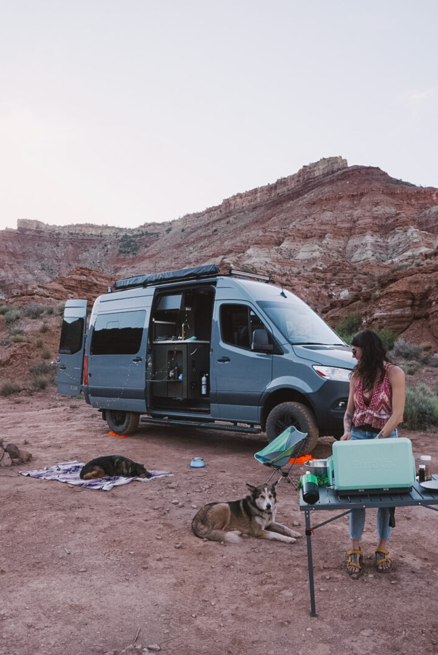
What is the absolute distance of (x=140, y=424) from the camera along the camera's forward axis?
11.0 m

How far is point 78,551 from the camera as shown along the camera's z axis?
429cm

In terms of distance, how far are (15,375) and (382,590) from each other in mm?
17574

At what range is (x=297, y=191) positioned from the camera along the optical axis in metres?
66.9

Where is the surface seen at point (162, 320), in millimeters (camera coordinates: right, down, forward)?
(-1118, -143, 9659)

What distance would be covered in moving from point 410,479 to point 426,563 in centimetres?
130

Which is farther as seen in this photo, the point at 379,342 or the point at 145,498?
the point at 145,498

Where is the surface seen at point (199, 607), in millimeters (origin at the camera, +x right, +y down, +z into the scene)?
(-135, 1934, 3399)

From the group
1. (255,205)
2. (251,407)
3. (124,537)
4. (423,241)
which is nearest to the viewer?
(124,537)

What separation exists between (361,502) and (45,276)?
78425 millimetres

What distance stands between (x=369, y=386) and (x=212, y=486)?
9.97ft

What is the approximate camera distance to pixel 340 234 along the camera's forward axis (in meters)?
48.7

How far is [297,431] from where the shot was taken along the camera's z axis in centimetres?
609

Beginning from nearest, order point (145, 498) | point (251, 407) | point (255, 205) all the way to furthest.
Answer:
point (145, 498) → point (251, 407) → point (255, 205)

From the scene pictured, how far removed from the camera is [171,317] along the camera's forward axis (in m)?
9.87

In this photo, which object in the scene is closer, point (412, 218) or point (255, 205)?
point (412, 218)

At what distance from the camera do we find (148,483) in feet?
20.6

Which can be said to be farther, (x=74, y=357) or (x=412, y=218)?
(x=412, y=218)

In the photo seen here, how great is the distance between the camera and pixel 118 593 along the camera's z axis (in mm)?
3582

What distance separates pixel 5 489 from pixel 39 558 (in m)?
2.01

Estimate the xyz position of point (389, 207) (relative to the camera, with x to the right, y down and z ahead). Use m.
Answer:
(17.98, -12.59, 50.90)

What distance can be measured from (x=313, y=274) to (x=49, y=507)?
36.3m

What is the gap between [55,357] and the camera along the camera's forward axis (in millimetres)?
20011
